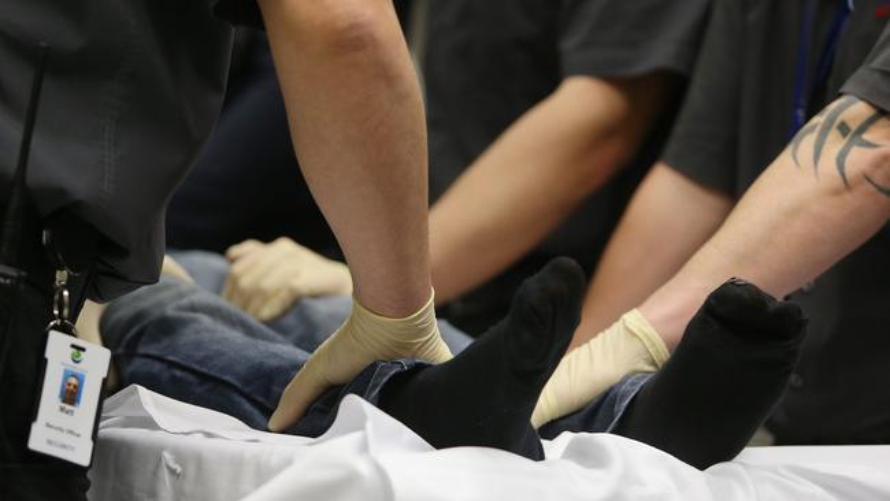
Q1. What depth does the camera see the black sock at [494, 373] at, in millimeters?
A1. About 1773 mm.

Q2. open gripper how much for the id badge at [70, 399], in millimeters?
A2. About 53 mm.

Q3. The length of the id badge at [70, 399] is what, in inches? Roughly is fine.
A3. About 4 in.

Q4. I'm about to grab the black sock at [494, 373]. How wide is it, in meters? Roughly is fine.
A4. About 0.12 m.

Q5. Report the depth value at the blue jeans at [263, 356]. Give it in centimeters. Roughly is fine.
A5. About 217 cm.

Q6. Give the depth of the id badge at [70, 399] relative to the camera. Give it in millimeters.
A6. About 1730 mm.

